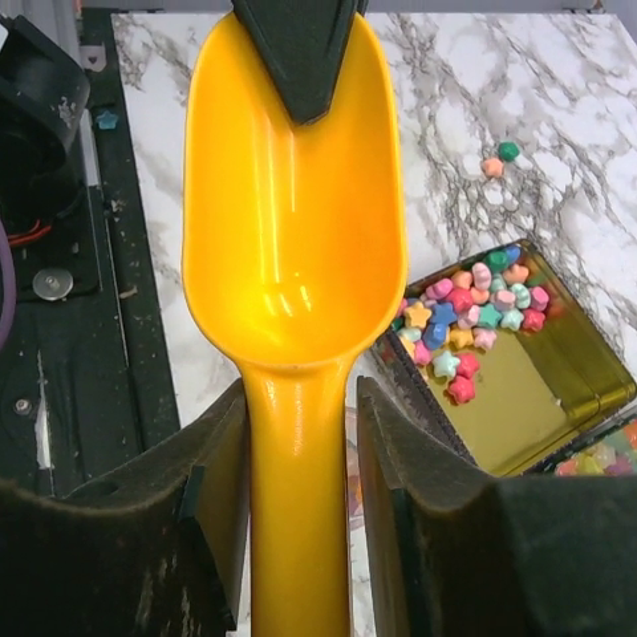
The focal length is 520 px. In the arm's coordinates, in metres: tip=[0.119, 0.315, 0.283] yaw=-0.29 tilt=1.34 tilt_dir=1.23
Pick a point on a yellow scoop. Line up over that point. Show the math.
Yellow scoop: pixel (295, 258)
Going straight down, the gripper lands at: (310, 390)
Error right in the picture ≈ -0.007 m
Error up in the picture ≈ 0.035 m
Picture right, in the arm's axes = (cos(yaw), sin(yaw)) = (cos(-0.29), sin(-0.29)) = (0.958, -0.286)
Picture up, in the arm's axes = (-sin(yaw), cos(yaw)) = (0.286, 0.958)
Move = error right × picture right + error up × picture up = -0.007 × (0.958, -0.286) + 0.035 × (0.286, 0.958) = (0.003, 0.036) m
New position = tip + move = (0.119, 0.315) + (0.003, 0.036) = (0.122, 0.351) m
Length of the move = √(0.003² + 0.036²) = 0.036 m
Lined up to begin with (within 0.02 m)? 0.036 ≥ 0.02, so no
